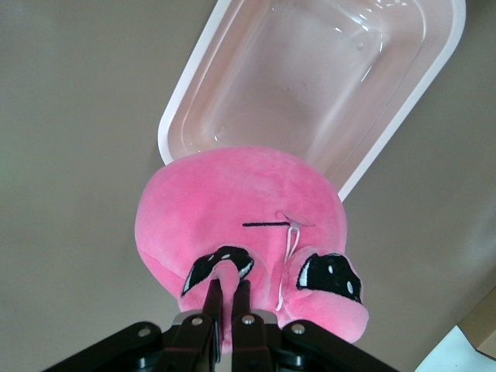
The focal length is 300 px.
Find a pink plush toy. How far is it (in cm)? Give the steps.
Position in the image: (233, 215)
Endpoints: (141, 256), (345, 241)
Size in the image = √((345 - 141)² + (256 - 241)²) = 205 px
Actual size ≈ 14.2 cm
Distance = focal length × actual size / size in the image = 300 × 14.2 / 205 = 20.8 cm
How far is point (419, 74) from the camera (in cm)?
32.4
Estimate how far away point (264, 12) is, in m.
0.422
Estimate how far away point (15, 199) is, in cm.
54.1
